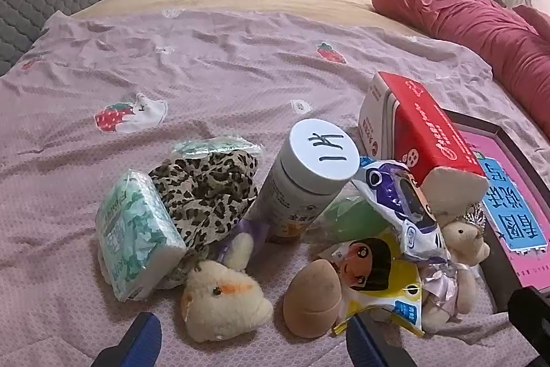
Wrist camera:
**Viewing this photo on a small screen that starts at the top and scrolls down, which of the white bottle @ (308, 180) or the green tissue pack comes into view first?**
the white bottle

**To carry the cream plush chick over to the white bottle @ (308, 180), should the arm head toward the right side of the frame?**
yes

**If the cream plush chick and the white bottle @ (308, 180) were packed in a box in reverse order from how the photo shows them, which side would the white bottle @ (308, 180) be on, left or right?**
left

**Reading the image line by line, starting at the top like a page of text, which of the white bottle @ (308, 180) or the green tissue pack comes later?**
the green tissue pack

